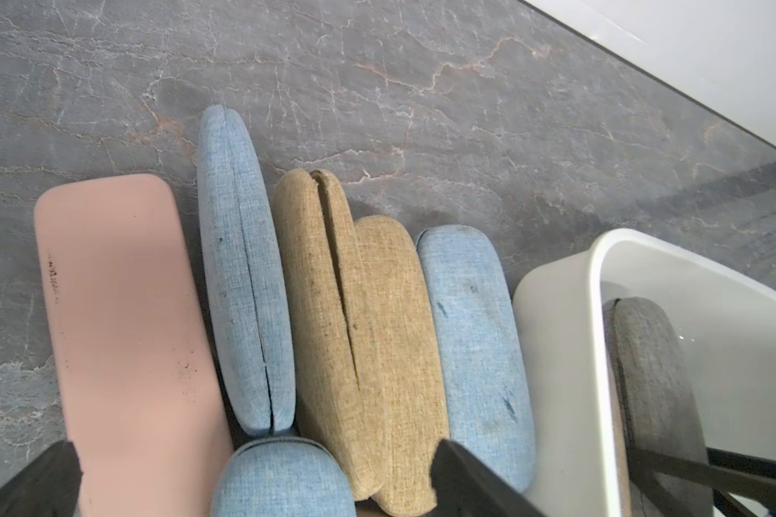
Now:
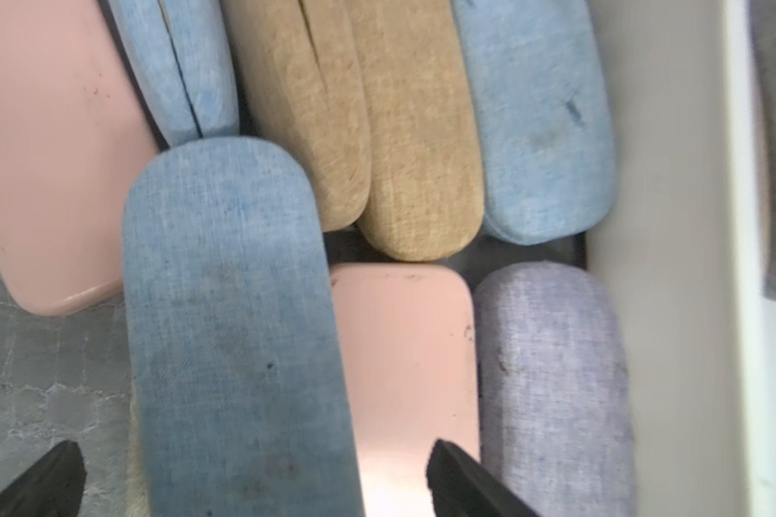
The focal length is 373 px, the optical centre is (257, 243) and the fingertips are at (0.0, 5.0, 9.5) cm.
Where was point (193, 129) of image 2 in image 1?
[268, 428]
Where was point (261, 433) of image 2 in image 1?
out of view
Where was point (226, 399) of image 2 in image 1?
out of view
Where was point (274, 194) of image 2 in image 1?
[332, 509]
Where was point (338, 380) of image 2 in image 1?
out of view
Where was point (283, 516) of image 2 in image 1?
out of view
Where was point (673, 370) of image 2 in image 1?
out of view
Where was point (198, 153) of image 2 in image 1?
[280, 465]
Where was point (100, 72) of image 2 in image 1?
[192, 350]
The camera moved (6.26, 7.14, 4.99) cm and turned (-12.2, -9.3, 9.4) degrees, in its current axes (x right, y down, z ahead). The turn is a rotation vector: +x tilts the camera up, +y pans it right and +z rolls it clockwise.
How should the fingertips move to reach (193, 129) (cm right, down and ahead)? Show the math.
In image 1: (268, 428)
Lens distortion: small, but non-square pixels can throw off triangulation
Estimated depth: about 12.3 cm
Right of the camera: about -2.1 cm
Down from the camera: about -3.5 cm
From the fingertips = (right, down, depth) - fingertips = (-2.1, -3.5, 12.3) - (0.0, 5.0, 9.5) = (-2.1, -8.5, 2.8) cm
Between the fingers? no
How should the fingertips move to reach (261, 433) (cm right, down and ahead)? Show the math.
In image 1: out of view, so can't triangulate
Estimated depth: about 9.9 cm
Right of the camera: about 0.1 cm
Down from the camera: about 4.7 cm
From the fingertips = (right, down, depth) - fingertips = (0.1, 4.7, 9.9) - (0.0, 5.0, 9.5) = (0.1, -0.3, 0.4) cm
Between the fingers? maybe
